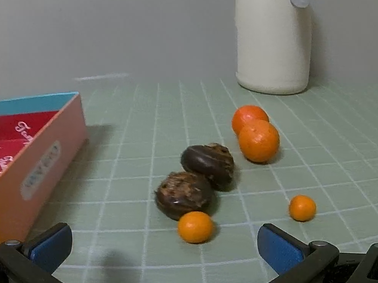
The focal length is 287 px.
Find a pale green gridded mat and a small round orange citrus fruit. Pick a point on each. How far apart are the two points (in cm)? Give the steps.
Pale green gridded mat: at (356, 160), depth ≈ 25.6 cm
Small round orange citrus fruit: at (195, 227), depth ≈ 18.2 cm
Gap across the image ≈ 18.9 cm
Depth gap = 25.6 - 18.2 = 7.4 cm
Distance = √(gap across the image² + depth gap²) = √(18.9² + 7.4²) = 20.3 cm
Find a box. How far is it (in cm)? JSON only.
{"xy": [4, 196], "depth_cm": 17.3}
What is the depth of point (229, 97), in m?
0.439
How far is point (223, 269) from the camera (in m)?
0.169
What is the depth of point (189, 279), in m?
0.164
